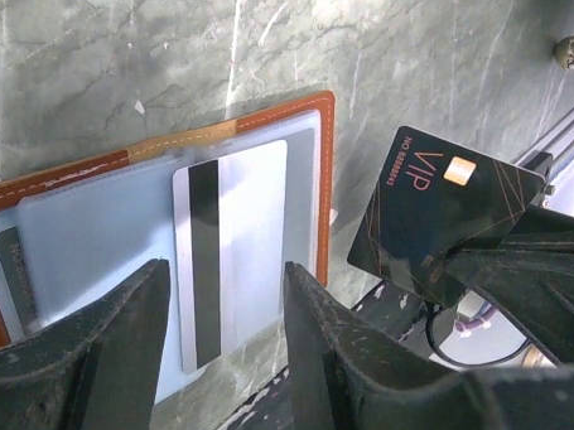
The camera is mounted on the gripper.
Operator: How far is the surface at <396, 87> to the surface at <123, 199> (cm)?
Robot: 16.5 centimeters
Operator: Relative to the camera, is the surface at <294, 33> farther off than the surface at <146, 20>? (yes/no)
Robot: Yes
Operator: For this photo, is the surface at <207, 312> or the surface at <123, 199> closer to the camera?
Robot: The surface at <123, 199>
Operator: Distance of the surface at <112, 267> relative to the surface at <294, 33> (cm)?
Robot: 11.2 centimeters
